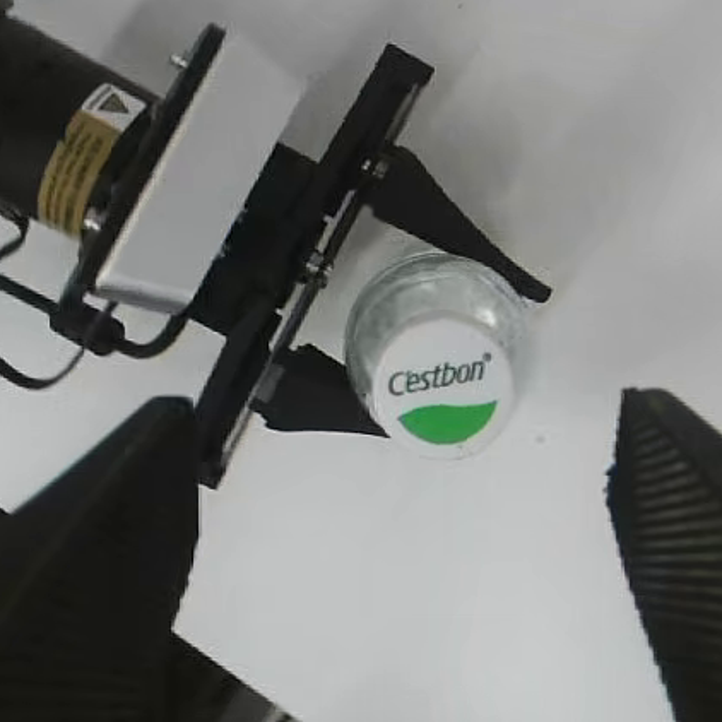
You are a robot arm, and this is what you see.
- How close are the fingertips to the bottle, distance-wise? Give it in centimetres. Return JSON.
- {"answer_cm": 7.6}
